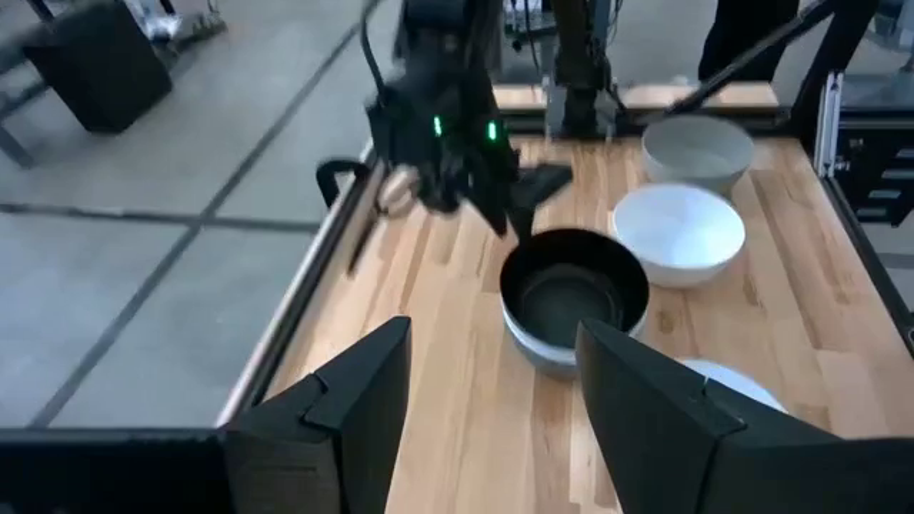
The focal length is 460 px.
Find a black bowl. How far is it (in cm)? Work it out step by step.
Pixel: (573, 291)
Edge pixels: (508, 329), (631, 254)
Size in pixels = √((631 - 508)² + (329 - 254)²) = 144 px
Actual size ≈ 16.2 cm
Depth = focal length × actual size / size in pixels = 460 × 16.2 / 144 = 51.8 cm
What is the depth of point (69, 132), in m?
2.933
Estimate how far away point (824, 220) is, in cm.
65.2
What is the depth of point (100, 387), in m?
1.595
